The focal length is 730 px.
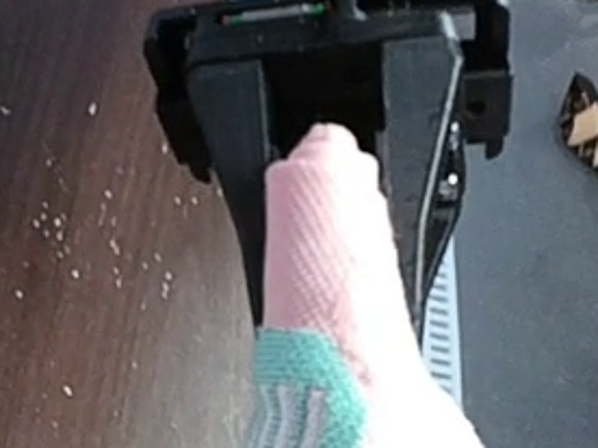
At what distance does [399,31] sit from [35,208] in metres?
0.385

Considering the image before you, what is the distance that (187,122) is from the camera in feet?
0.677

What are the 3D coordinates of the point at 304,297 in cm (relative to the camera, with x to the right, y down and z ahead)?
(0.1, 1.4, 14.0)

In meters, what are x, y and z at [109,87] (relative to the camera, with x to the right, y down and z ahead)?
(-0.153, -0.109, 0.565)

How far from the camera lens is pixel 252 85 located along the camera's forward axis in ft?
0.573

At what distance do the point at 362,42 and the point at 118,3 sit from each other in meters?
0.495

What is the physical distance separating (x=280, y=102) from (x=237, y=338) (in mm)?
337

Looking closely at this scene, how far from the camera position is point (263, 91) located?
0.574 ft

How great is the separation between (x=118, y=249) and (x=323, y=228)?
38.1cm

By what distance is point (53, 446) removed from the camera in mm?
422

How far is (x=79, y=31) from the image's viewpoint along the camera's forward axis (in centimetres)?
58.1

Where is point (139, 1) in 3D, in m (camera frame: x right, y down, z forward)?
(-0.143, -0.199, 0.621)

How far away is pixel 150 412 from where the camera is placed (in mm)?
458

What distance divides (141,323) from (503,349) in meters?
0.293

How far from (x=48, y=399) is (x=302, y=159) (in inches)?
13.66

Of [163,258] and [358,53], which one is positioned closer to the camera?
[358,53]

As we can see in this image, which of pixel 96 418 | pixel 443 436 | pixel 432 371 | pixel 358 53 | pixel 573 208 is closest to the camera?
pixel 443 436

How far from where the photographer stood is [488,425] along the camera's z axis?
1.773 ft

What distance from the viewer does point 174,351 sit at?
1.584 ft

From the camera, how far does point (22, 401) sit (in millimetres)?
428

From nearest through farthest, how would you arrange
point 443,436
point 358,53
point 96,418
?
1. point 443,436
2. point 358,53
3. point 96,418

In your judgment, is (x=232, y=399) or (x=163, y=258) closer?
(x=232, y=399)

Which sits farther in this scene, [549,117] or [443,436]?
[549,117]
